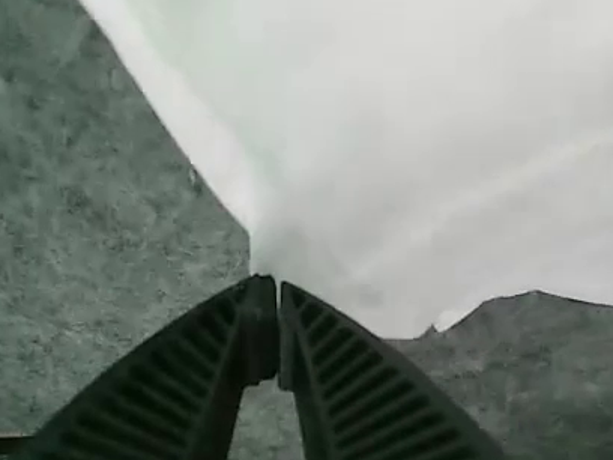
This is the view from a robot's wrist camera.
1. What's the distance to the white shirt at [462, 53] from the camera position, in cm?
14.3 centimeters
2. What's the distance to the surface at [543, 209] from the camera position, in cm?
16.1 centimeters
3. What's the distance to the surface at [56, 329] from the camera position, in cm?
21.8 centimeters
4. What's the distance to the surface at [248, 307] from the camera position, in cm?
12.3 centimeters
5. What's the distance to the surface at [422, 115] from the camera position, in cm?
15.0 centimeters
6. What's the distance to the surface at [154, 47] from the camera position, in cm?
15.0 centimeters
